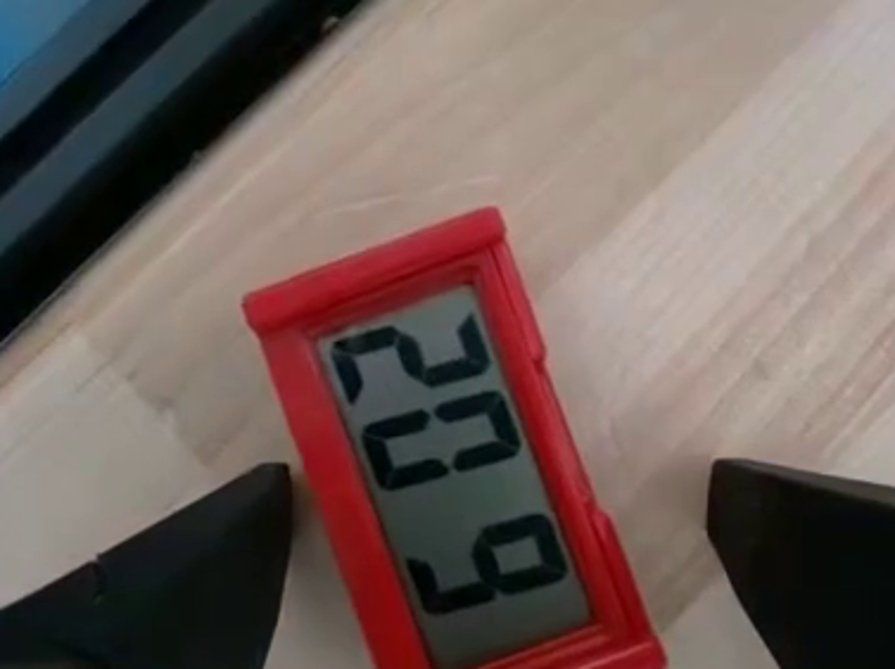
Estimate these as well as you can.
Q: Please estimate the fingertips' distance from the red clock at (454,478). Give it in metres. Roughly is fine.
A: around 0.02m
